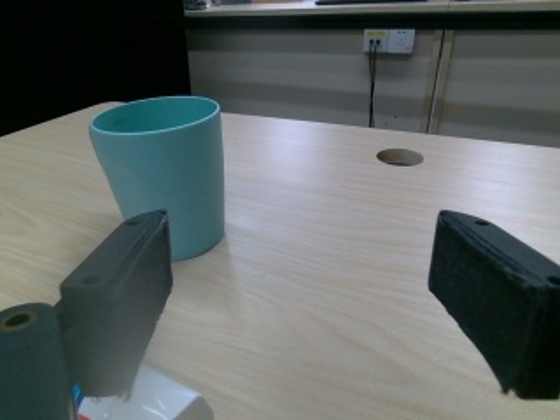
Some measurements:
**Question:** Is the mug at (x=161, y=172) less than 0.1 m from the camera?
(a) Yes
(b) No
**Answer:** (b)

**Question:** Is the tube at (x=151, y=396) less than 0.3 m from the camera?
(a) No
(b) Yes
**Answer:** (b)

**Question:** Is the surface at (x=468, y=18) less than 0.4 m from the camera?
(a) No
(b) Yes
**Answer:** (a)

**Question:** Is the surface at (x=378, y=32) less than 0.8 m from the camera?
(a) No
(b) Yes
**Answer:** (a)

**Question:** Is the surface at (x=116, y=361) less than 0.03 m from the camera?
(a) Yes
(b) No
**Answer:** (b)

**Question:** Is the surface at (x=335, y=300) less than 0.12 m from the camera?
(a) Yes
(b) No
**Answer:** (b)

